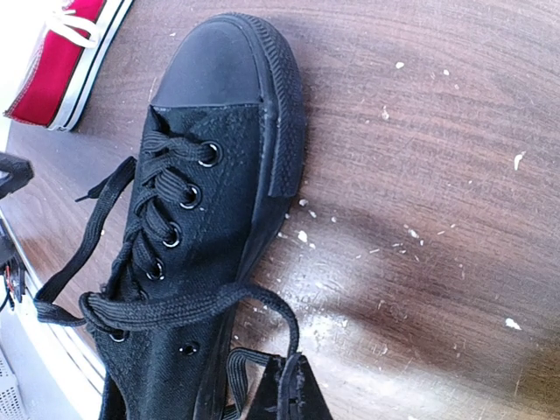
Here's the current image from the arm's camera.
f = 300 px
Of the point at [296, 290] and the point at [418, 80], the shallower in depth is the point at [418, 80].
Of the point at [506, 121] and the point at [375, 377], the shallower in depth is the point at [506, 121].
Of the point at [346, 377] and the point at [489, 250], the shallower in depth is the point at [489, 250].
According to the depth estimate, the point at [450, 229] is 10.8 centimetres from the camera.
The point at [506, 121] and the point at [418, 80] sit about 4.3 centimetres from each other.
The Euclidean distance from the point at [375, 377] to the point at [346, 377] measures 1.4 centimetres.
